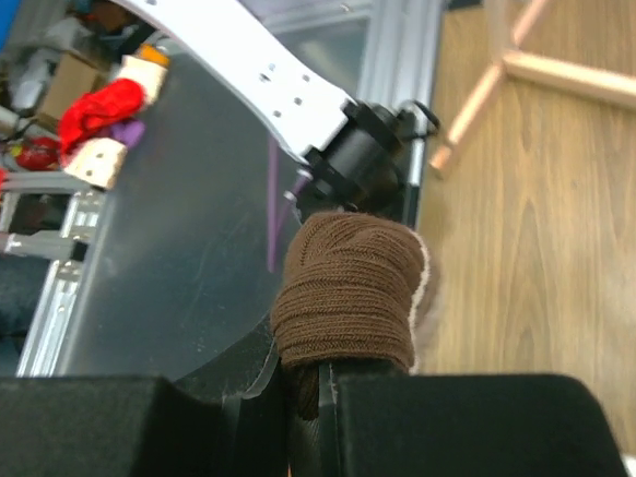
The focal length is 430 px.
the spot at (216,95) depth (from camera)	64.8 cm.
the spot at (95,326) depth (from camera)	61.6 cm.
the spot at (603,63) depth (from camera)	41.4 cm.
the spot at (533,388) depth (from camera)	3.3 cm.
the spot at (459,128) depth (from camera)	43.6 cm.
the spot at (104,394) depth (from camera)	3.3 cm.
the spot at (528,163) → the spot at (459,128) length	7.6 cm.
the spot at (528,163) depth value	41.7 cm.
